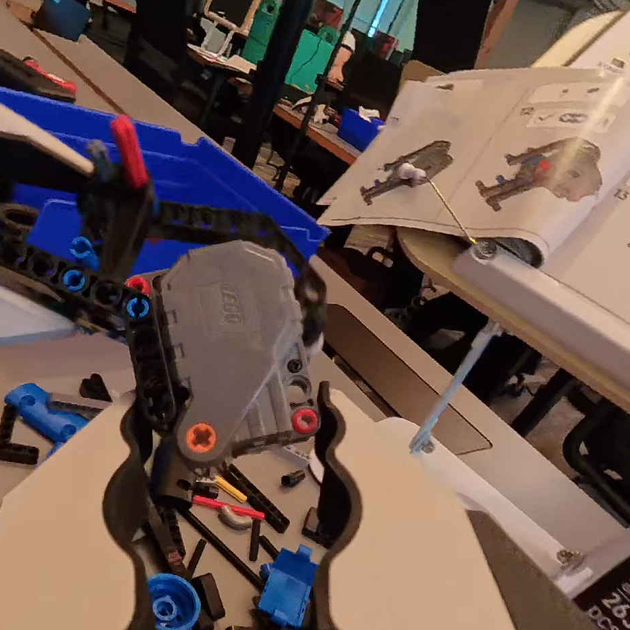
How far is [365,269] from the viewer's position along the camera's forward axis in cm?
257.6

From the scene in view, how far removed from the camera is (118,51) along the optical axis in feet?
17.139

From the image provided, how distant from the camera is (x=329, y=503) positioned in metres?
0.102

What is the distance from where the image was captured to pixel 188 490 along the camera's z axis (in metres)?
0.298

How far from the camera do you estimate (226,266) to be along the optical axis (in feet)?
0.419

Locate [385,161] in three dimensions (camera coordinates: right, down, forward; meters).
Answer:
(0.043, -0.099, 0.435)

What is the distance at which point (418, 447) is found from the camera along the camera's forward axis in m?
0.447

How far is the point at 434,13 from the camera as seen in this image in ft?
6.864

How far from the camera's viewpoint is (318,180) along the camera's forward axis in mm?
2715

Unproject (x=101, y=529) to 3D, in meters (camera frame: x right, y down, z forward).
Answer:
(-0.034, 0.034, 0.077)

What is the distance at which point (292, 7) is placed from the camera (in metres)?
1.061
